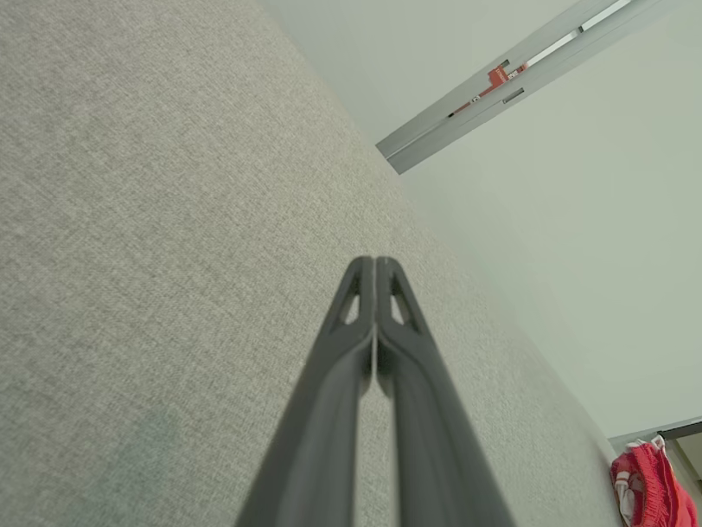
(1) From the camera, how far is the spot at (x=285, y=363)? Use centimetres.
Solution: 20.1 centimetres or so.
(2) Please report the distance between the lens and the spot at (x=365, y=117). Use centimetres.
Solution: Approximately 70.6 centimetres.
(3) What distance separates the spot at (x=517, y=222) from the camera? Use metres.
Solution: 0.768 metres.
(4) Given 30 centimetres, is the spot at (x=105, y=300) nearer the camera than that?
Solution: yes
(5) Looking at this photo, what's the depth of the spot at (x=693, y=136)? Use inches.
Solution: Maybe 24.6 inches.
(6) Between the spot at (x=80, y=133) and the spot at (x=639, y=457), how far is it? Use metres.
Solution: Looks like 0.656 metres.
